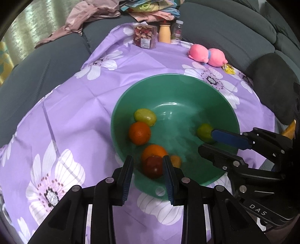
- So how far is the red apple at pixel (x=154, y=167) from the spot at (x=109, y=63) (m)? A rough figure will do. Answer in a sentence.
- The vector from the red apple at pixel (x=154, y=167) to the spot at (x=109, y=63) has a length of 0.38 m.
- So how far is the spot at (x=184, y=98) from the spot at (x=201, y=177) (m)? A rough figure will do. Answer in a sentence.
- The vector from the spot at (x=184, y=98) to the spot at (x=201, y=177) has a length of 0.17 m.
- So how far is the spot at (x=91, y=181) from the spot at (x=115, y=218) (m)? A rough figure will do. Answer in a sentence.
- The vector from the spot at (x=91, y=181) to the spot at (x=115, y=218) has a length of 0.08 m.
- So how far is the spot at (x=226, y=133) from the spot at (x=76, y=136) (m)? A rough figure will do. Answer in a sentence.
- The vector from the spot at (x=226, y=133) to the spot at (x=76, y=136) has a length of 0.26 m.
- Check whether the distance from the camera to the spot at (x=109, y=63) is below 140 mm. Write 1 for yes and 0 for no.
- 0
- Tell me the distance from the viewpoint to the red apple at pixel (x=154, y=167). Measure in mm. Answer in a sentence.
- The red apple at pixel (x=154, y=167) has a depth from the camera of 140 mm.
